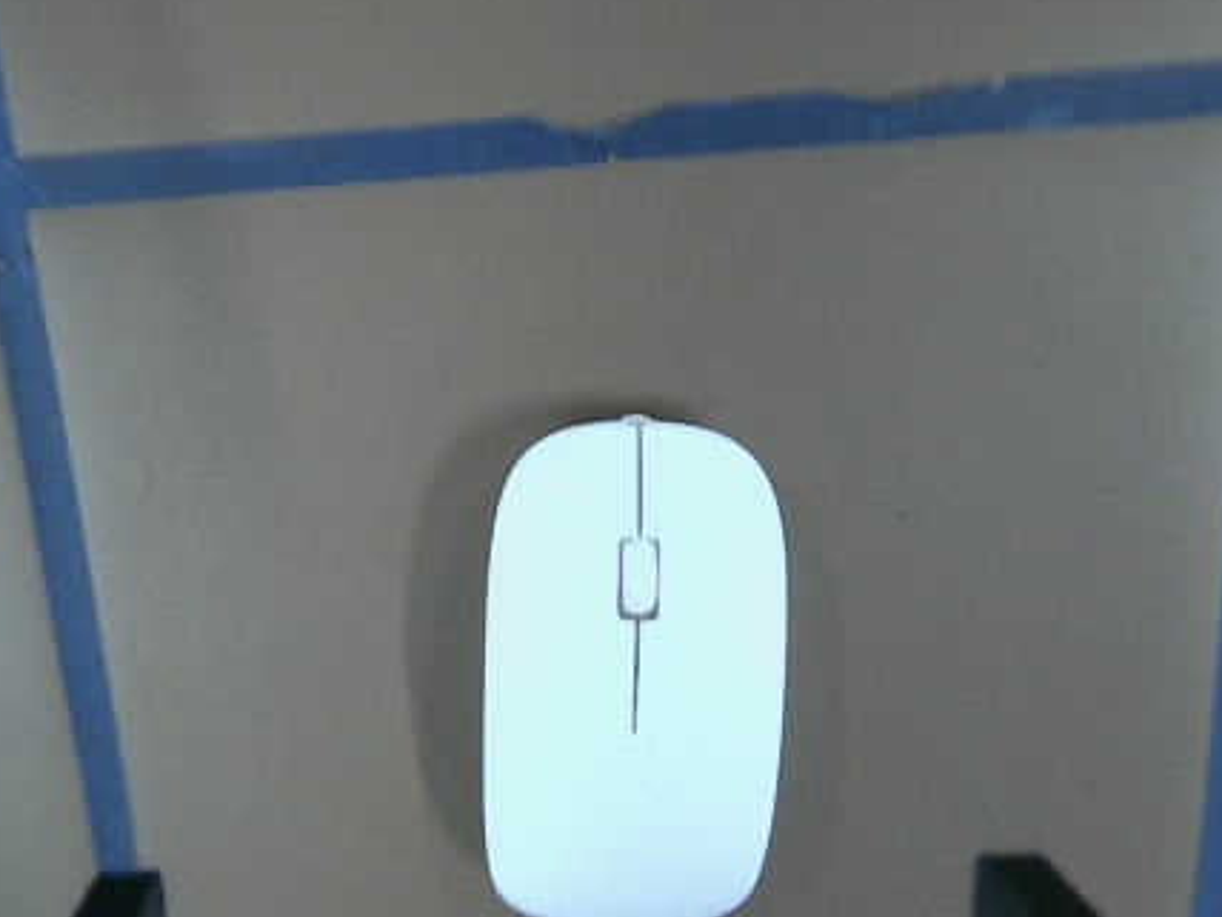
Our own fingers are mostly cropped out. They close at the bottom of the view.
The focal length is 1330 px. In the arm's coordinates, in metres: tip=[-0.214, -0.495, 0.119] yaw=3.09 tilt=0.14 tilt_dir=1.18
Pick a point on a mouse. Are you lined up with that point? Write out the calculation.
Mouse: pixel (635, 675)
Going straight down, the gripper lands at: (549, 598)
Error right in the image: about 0.016 m
Error up in the image: about -0.016 m
Image right, in the arm's axes = (cos(yaw), sin(yaw)) = (cos(3.09), sin(3.09)) = (-0.999, 0.052)
Image up, in the arm's axes = (-sin(yaw), cos(yaw)) = (-0.052, -0.999)
Move = error right * image right + error up * image up = 0.016 * (-0.999, 0.052) + (-0.016) * (-0.052, -0.999) = (-0.015, 0.017) m
Target = tip + move = (-0.214, -0.495) + (-0.015, 0.017) = (-0.229, -0.478) m
Distance to move = sqrt((-0.015)^2 + 0.017^2) = 0.023 m
Lined up (within 0.02 m)? 0.023 >= 0.02, so no
